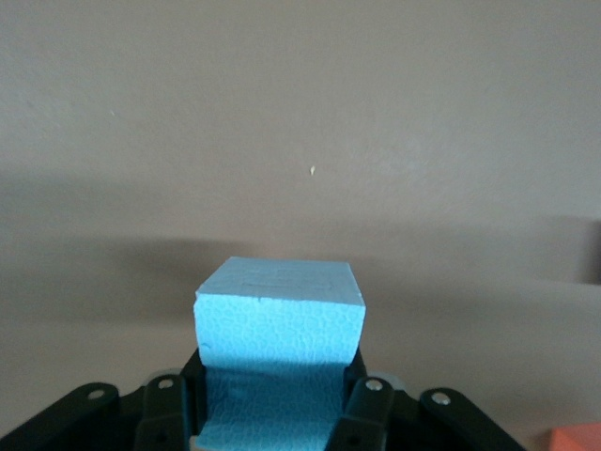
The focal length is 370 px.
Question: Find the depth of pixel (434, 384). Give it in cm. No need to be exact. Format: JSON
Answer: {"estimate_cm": 34}

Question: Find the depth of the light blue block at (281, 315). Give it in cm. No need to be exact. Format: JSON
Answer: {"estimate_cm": 13}

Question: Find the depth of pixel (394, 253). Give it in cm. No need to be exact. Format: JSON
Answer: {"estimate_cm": 31}

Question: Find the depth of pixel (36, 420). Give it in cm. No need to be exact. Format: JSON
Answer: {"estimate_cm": 10}

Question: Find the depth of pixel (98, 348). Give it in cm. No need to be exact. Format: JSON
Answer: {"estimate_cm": 27}

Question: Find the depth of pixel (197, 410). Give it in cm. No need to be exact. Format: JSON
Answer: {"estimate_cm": 12}

